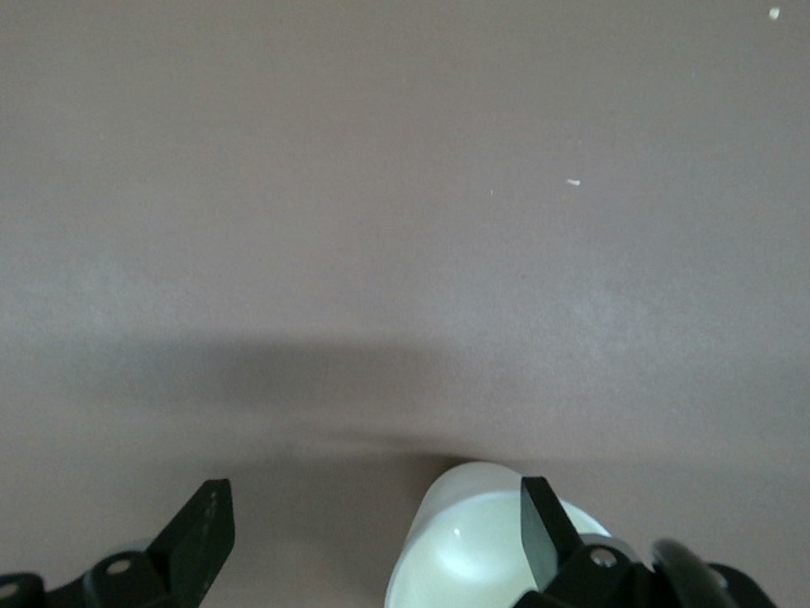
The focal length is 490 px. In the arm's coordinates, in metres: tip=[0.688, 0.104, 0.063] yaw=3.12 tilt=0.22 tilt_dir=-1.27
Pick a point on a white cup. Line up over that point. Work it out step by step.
White cup: at (462, 557)
Going straight down, the gripper lands at: (393, 447)
Gap right in the picture ≈ 0.031 m
Gap up in the picture ≈ -0.048 m
Picture right, in the arm's axes = (cos(yaw), sin(yaw)) = (cos(3.12), sin(3.12)) = (-1.000, 0.022)
Picture up, in the arm's axes = (-sin(yaw), cos(yaw)) = (-0.022, -1.000)
Move = gap right × picture right + gap up × picture up = 0.031 × (-1.000, 0.022) + (-0.048) × (-0.022, -1.000) = (-0.030, 0.049) m
New position = tip + move = (0.688, 0.104) + (-0.030, 0.049) = (0.658, 0.153) m
Length of the move = √((-0.030)² + 0.049²) = 0.057 m
Lined up before moving (within 0.02 m)? 0.057 ≥ 0.02, so no
